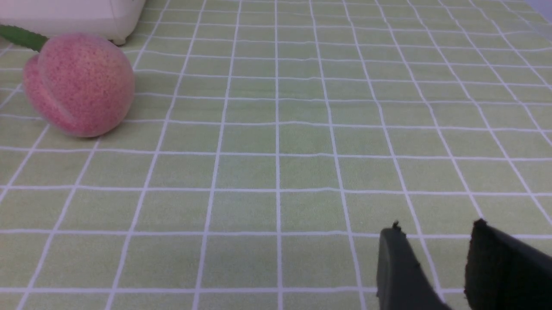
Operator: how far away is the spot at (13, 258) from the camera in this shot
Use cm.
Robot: 23.6
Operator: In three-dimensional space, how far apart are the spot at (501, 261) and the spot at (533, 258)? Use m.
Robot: 0.007
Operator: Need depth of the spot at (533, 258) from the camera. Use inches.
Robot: 3.6
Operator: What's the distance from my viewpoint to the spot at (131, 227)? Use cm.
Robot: 25.5
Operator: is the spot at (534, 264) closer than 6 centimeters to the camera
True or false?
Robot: False
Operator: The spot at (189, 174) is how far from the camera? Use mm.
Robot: 291
